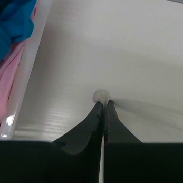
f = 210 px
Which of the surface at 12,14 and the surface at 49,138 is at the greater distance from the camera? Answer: The surface at 49,138.
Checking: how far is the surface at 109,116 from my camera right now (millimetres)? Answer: 113 millimetres.
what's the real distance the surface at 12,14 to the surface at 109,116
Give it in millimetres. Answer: 170 millimetres.
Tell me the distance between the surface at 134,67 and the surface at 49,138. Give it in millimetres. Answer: 174 millimetres.
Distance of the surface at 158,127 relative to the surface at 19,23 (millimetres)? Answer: 254 millimetres.
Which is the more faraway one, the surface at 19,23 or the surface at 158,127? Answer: The surface at 158,127.
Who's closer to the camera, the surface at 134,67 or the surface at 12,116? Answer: The surface at 12,116.
